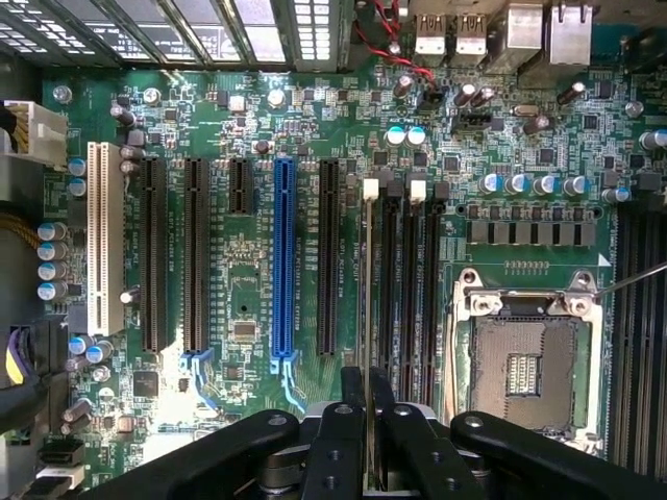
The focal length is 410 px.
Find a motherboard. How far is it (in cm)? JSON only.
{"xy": [293, 228], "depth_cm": 18.9}
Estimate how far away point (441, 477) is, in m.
0.077
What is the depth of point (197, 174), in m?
0.184
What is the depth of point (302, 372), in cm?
19.8
